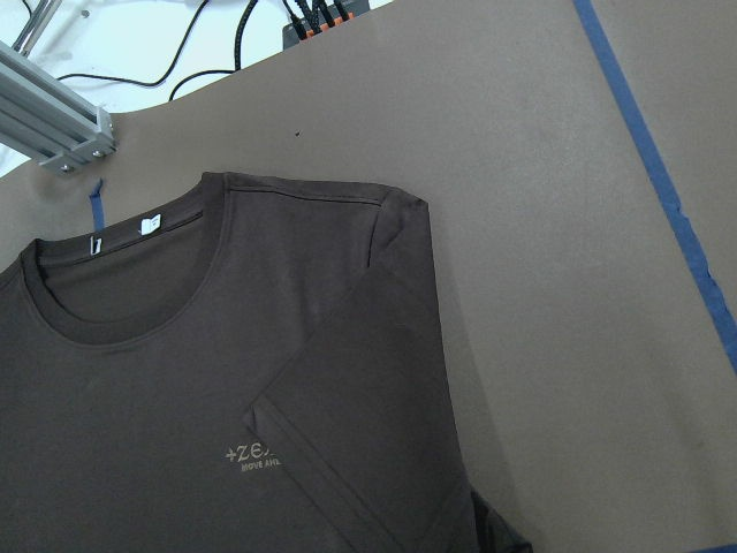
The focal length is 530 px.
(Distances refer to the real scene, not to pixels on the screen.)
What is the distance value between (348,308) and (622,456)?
181 millimetres

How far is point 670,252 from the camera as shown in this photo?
30.3cm

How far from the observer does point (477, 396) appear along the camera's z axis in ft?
1.037

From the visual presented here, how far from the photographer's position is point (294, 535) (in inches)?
12.91

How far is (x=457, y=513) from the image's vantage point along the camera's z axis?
0.294 meters

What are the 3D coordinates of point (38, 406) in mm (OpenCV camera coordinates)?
(-258, 102, 413)

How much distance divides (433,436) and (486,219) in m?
0.138

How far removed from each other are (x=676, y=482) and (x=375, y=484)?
0.532ft

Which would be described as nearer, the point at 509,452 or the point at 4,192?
the point at 509,452

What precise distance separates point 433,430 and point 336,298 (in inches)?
4.17

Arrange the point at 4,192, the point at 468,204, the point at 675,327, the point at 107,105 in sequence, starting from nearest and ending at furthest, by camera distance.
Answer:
the point at 675,327 < the point at 468,204 < the point at 4,192 < the point at 107,105

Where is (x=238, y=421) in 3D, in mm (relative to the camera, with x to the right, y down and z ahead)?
(-88, 98, 358)

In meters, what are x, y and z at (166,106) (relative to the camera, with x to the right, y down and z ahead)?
(-0.171, -0.141, 0.448)

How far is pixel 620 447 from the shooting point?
287mm

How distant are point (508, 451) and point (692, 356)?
0.112 m

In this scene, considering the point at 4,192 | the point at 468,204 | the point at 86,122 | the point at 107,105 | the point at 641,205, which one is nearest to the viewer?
the point at 641,205

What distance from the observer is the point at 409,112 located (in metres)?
0.378

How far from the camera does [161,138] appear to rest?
1.445ft

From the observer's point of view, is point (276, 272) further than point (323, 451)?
Yes

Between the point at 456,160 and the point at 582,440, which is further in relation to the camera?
the point at 456,160

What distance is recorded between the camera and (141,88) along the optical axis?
61.1 centimetres

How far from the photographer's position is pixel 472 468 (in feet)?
1.008

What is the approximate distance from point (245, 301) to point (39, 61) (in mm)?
533
